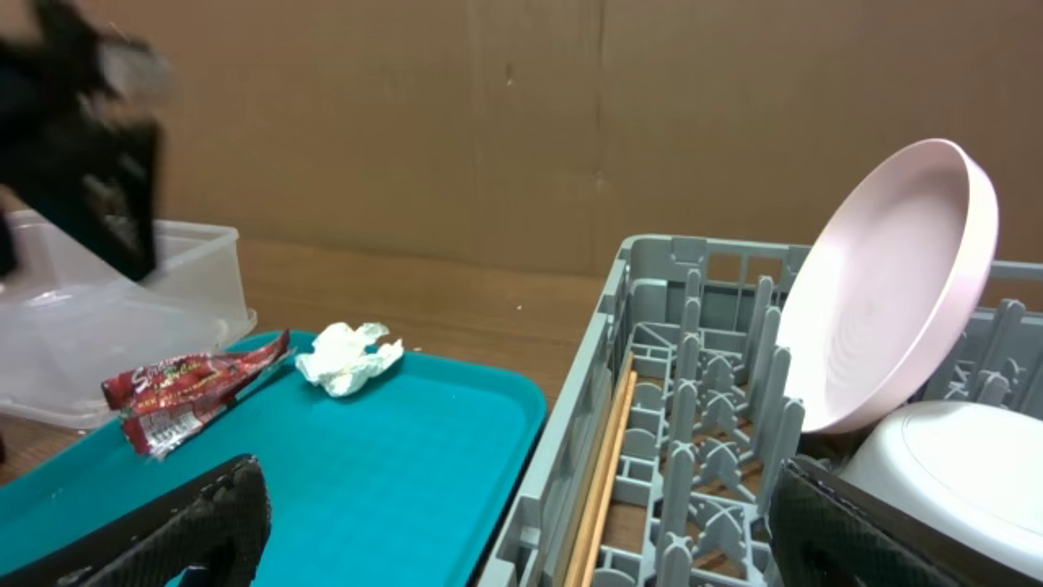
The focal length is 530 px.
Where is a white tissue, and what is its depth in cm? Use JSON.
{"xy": [338, 367], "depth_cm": 41.8}
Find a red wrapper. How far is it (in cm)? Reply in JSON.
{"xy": [171, 393], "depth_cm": 38.1}
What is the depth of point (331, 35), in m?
0.630
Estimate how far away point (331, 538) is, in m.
0.304
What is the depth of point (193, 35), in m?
0.706
